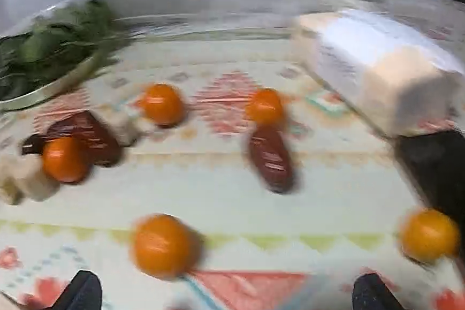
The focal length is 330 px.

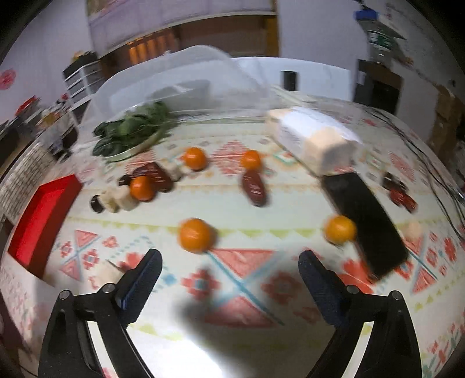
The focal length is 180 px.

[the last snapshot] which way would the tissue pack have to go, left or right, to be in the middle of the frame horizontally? left
